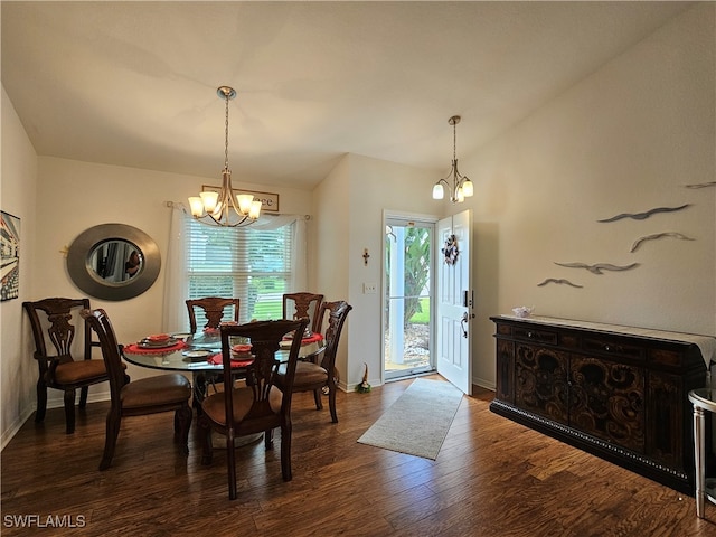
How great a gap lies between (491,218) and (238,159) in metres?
2.99

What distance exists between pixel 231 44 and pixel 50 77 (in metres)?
1.36

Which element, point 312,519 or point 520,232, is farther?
point 520,232

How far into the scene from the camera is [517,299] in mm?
3455

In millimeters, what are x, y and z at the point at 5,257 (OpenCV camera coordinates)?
(-2533, -76, 2299)

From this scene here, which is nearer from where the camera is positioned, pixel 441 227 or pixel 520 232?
pixel 520 232

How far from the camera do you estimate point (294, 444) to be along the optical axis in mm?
2488

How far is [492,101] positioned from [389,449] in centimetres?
318

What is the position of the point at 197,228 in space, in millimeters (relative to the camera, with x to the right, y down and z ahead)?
(-1933, -478, 3855)

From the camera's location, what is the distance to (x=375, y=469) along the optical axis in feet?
7.16

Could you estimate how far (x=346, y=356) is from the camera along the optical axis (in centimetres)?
366

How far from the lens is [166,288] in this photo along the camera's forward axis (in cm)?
360

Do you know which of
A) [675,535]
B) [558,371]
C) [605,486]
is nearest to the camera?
[675,535]

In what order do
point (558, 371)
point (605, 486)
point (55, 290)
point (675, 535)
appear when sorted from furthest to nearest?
point (55, 290) → point (558, 371) → point (605, 486) → point (675, 535)

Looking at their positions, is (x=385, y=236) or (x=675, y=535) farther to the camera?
(x=385, y=236)

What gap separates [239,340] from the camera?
277 cm

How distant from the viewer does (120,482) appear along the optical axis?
201 cm

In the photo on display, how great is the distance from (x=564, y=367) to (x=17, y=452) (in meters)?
4.17

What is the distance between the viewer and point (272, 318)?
4.33 metres

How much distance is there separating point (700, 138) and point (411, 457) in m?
2.99

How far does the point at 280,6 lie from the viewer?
1.89 metres

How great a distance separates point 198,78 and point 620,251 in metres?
3.55

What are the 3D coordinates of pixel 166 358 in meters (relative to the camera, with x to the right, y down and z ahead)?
(-1.33, 0.63, 2.22)
